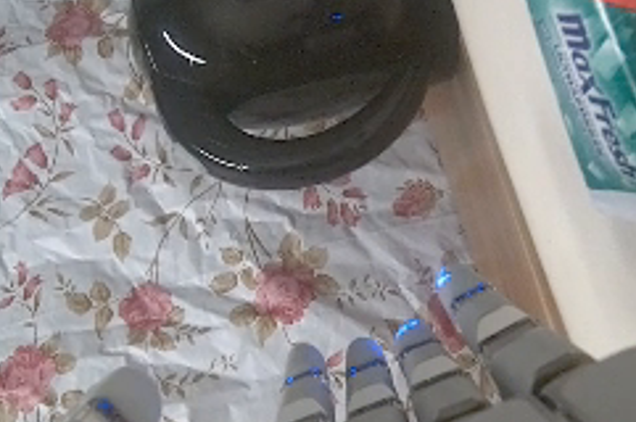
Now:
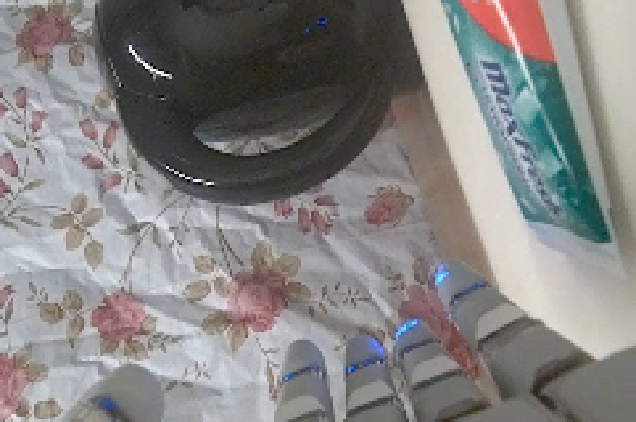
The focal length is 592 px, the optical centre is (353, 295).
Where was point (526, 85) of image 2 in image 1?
[608, 37]
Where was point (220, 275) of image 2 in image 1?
[248, 267]
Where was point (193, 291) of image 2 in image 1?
[221, 283]
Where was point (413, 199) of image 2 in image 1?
[441, 191]
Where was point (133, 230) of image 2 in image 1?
[161, 222]
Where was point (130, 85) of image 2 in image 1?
[166, 70]
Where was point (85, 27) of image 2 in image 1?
[115, 19]
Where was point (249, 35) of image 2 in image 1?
[286, 18]
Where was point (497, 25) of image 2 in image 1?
out of view
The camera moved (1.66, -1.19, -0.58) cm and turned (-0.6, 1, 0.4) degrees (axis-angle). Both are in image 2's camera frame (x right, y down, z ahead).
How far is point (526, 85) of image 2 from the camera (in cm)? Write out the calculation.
In image 1: (608, 37)
Lens distortion: small, but non-square pixels can throw off triangulation
Estimated depth ~ 16.4 cm
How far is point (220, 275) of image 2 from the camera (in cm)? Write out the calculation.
In image 1: (248, 267)
Lens distortion: small
With the camera's turn undone = (248, 267) rotated by (0.6, -1, -0.4) degrees = (237, 261)
Shift in x = 237 - 220 = 17 px
Pixels from centre = 237 - 353 = -116 px
Depth = (focal length * move right - pixels from centre * move ahead) / shift = (592 * 1.66 - (-116) * (-0.58)) / 17 = (982.72 - 67.28) / 17 = 915.44 / 17 = 53.8 cm
